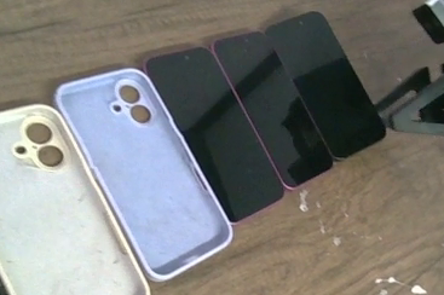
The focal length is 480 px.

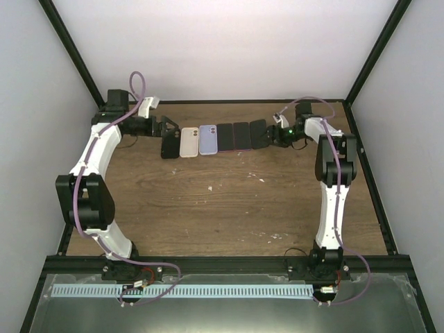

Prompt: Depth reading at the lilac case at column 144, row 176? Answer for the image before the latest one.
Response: 340 millimetres

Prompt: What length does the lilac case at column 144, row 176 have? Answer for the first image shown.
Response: 152 millimetres

